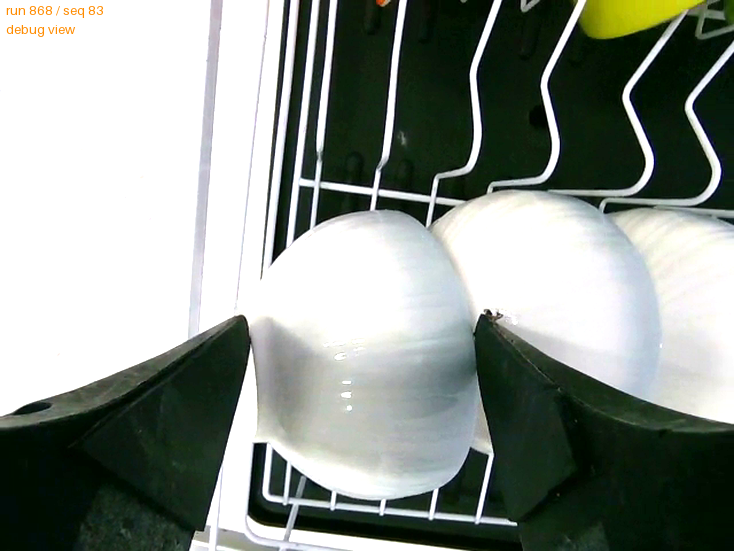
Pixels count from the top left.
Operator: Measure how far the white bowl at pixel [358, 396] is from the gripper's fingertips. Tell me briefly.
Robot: Around 22 mm, I'd say.
